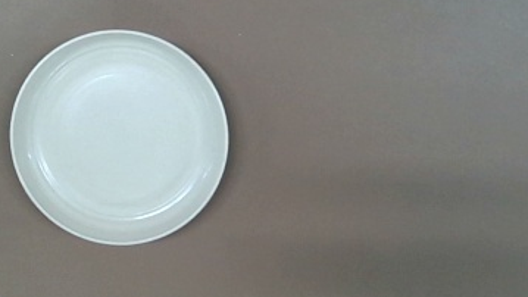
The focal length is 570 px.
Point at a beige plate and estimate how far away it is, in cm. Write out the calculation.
Location: (121, 137)
Edge pixels: (9, 137), (228, 137)
Size in pixels = 228 − 9 = 219 px
Actual size ≈ 19.9 cm
Distance from the camera = focal length × actual size ÷ size in pixels = 570 × 19.9 ÷ 219 = 51.8 cm
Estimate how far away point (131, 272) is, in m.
0.562
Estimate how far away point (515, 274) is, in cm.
55.1
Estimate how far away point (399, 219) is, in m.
0.546
